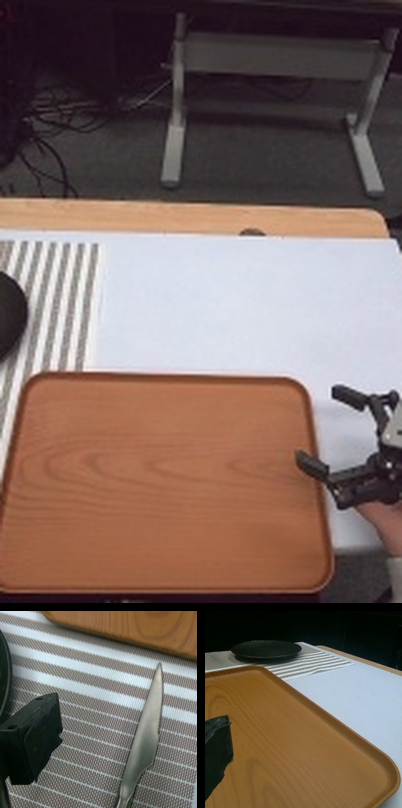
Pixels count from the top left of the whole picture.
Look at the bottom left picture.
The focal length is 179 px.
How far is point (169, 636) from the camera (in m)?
0.183
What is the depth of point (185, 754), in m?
0.156
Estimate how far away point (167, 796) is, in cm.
14.7
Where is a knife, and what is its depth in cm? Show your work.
Location: (146, 734)
Opposite edges: (135, 734), (157, 741)
Size in pixels = √((157 − 135)² + (741 − 734)²) = 23 px
True size ≈ 2.1 cm
Depth = focal length × true size / size in pixels = 179 × 2.1 / 23 = 16.3 cm
